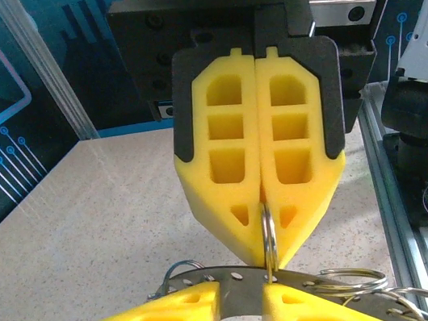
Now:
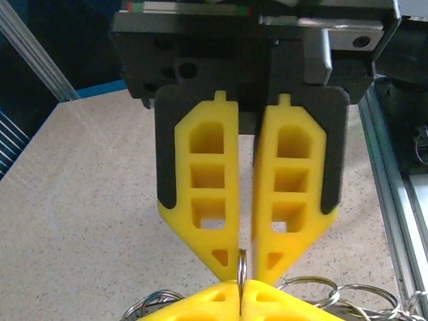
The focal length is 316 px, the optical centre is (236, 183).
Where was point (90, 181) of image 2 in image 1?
[101, 215]
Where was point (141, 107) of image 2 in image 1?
[158, 148]
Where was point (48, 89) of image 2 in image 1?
[71, 128]
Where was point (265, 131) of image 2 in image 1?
moved
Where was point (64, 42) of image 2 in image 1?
[92, 86]
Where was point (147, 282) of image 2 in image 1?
hidden
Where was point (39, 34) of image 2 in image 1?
[72, 78]
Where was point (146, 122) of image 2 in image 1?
[162, 163]
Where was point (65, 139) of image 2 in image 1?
[81, 174]
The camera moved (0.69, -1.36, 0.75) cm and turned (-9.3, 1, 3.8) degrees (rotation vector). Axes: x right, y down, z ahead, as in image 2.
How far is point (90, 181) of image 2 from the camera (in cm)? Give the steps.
Same point in image 1: (101, 215)
Lens distortion: small
Without the rotation = (101, 215) rotated by (9.3, -1, -3.8) degrees = (96, 173)
Shift in y = 173 - 181 = -8 px, too small to triangulate
Depth by eye ≈ 55.6 cm
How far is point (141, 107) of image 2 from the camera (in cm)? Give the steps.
Same point in image 1: (158, 148)
Lens distortion: small
Without the rotation = (158, 148) rotated by (9.3, -1, -3.8) degrees = (146, 100)
Shift in y = 100 - 107 = -7 px, too small to triangulate
Depth by eye ≈ 67.0 cm
